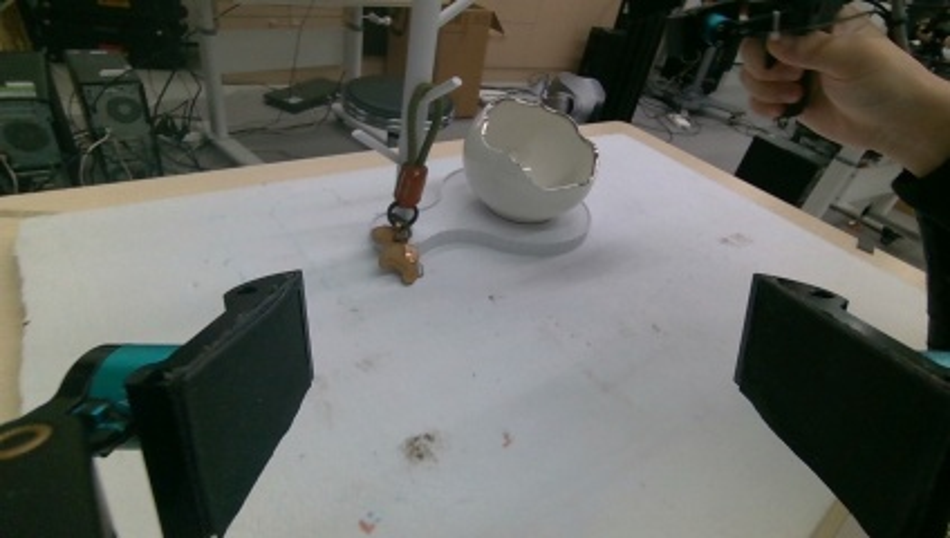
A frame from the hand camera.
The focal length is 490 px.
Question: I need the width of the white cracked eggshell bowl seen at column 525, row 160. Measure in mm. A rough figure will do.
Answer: 126 mm wide.

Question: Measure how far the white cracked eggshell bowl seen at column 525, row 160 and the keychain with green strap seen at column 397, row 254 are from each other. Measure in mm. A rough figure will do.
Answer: My estimate is 199 mm.

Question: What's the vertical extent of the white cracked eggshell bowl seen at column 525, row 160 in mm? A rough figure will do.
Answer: It stands 104 mm high.

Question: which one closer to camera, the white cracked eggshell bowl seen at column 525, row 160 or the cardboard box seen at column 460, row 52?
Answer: The white cracked eggshell bowl, it seems.

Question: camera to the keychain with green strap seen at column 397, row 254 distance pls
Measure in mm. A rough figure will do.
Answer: 415 mm, roughly.

